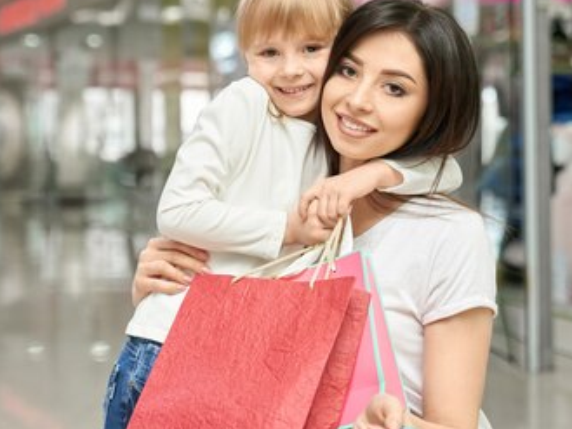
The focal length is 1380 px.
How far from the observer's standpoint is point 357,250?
1647 mm

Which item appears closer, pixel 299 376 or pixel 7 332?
pixel 299 376

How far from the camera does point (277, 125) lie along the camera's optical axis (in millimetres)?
1864

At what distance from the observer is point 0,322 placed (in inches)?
303

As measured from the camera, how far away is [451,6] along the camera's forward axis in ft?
23.4

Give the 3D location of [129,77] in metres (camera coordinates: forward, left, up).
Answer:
(18.89, 2.15, 1.89)

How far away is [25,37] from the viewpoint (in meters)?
26.0

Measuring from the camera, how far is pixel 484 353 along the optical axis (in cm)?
164

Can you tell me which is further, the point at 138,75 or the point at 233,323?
the point at 138,75

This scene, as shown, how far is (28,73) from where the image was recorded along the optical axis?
95.1ft

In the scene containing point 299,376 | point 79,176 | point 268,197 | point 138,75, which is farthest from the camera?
point 79,176

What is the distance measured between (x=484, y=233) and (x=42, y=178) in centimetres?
2602

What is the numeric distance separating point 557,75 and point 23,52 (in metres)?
22.7

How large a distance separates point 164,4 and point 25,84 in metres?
15.4

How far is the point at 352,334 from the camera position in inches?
60.4

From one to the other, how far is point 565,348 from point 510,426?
189 centimetres

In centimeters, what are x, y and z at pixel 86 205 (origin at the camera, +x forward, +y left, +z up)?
(2466, 358, 15)

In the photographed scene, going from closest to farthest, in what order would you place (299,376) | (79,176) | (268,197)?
(299,376)
(268,197)
(79,176)

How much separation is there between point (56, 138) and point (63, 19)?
335 centimetres

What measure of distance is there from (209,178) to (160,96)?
14.7 metres

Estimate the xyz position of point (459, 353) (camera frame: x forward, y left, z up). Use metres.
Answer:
(1.63, -0.20, -0.16)

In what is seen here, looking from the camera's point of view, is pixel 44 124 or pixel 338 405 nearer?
pixel 338 405

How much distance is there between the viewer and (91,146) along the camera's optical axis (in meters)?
22.9
